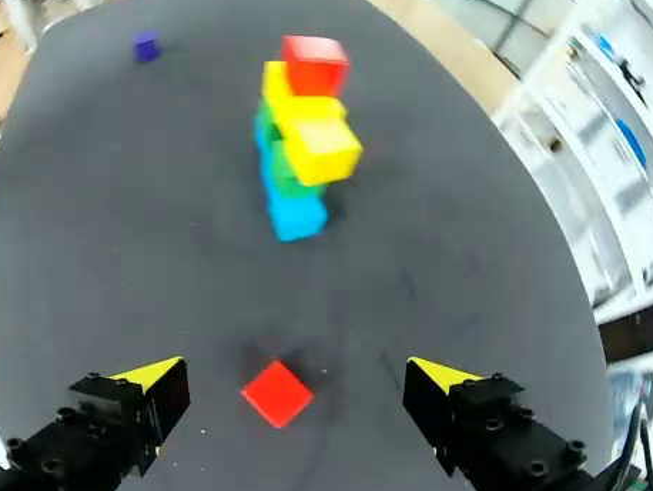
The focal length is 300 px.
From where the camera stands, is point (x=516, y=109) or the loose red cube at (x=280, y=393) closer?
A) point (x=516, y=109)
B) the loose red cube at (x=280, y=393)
B) the loose red cube at (x=280, y=393)
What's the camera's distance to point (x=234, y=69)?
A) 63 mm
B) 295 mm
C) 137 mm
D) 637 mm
B) 295 mm
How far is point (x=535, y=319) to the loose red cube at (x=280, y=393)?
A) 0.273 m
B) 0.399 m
A) 0.273 m
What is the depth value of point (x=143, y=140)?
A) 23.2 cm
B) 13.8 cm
A) 23.2 cm
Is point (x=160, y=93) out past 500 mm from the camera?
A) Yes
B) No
B) No
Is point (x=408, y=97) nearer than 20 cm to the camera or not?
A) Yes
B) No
B) No
